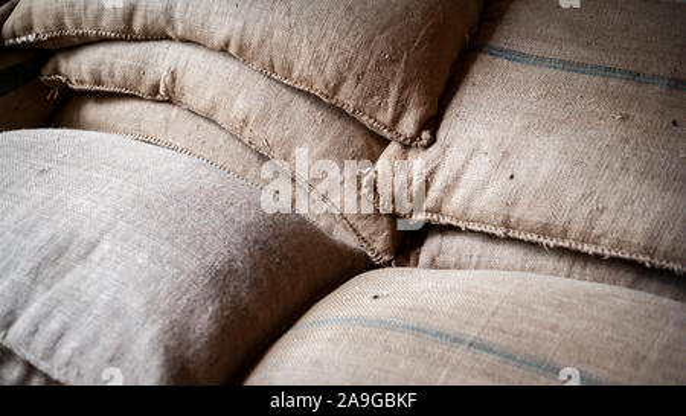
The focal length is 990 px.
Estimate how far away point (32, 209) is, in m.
1.31
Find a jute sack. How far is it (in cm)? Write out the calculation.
Position in the image: (235, 112)
Endpoints: (55, 54), (394, 224)
Size in pixels = √((394 − 55)² + (224 − 54)²) = 379 px
Physical size ≈ 58.0 cm
Depth = focal length × physical size ÷ size in pixels = 990 × 58.0 ÷ 379 = 151.5 cm
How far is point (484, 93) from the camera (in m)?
1.42
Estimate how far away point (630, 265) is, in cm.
133.7
